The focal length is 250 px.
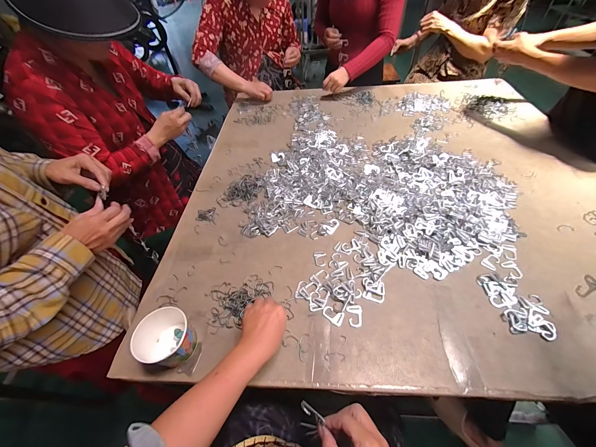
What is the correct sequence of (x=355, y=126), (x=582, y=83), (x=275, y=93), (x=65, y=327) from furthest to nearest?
(x=275, y=93) → (x=355, y=126) → (x=582, y=83) → (x=65, y=327)

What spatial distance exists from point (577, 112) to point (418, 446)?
1.258 m

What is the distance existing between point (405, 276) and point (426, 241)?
0.328 ft

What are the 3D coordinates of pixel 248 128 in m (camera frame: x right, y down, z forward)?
(-0.202, -0.391, 1.030)

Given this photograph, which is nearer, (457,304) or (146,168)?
(457,304)

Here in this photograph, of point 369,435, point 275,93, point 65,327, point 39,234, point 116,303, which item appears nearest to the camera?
point 369,435

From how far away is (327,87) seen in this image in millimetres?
1094

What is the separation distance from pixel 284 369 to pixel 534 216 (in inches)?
27.37

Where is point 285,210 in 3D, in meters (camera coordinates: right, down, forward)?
(-0.036, -0.035, 0.699)

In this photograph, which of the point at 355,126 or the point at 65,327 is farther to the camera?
the point at 355,126

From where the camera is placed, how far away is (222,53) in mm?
1329

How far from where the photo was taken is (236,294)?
548 millimetres

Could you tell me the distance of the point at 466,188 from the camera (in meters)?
0.693

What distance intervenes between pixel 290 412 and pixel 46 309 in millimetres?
480

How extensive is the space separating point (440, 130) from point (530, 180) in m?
0.322

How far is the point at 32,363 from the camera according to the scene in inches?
17.71

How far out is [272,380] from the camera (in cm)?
44.4

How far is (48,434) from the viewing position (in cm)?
108.1

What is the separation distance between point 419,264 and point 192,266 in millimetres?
530

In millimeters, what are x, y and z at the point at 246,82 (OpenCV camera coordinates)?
(-234, -644, 1149)

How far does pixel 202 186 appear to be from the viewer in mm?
803

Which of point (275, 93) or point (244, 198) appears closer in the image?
point (244, 198)

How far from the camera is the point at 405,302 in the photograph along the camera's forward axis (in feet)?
1.685
